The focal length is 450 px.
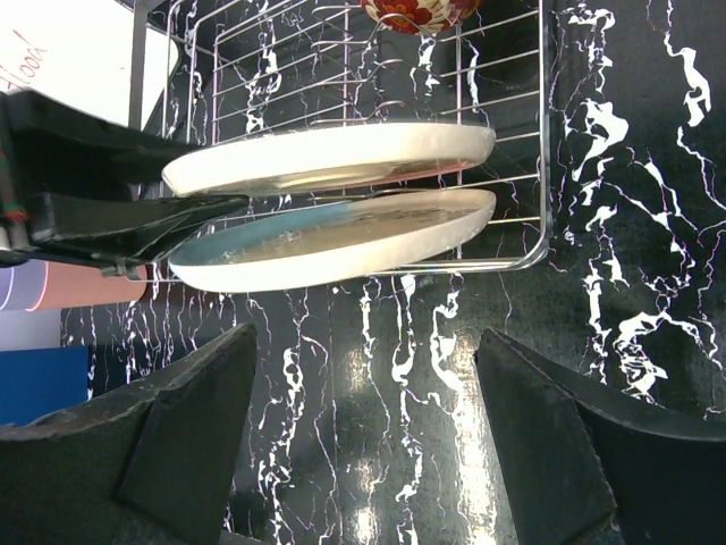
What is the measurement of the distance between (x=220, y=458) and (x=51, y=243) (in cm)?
16.1

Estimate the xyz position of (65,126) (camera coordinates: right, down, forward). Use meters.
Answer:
(-0.154, -0.077, 0.224)

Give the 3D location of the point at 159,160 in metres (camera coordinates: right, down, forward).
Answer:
(-0.127, -0.071, 0.270)

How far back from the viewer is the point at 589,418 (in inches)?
2.91

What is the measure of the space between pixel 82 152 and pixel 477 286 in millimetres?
278

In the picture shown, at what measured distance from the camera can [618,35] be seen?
1.003ft

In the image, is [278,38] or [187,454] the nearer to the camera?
[187,454]

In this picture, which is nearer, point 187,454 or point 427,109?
point 187,454

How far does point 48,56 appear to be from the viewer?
1.742 feet

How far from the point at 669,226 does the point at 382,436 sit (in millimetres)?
274

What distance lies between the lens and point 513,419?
11.0 cm

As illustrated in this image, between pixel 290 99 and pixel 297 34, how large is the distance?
71 mm

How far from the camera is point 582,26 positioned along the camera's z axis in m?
0.32

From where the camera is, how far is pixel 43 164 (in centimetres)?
22.4

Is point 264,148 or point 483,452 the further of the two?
point 483,452

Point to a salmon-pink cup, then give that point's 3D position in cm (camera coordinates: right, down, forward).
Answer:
(79, 284), at (-35.0, 0.9, 53.5)

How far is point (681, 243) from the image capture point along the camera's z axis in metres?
0.28

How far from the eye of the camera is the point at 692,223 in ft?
0.91
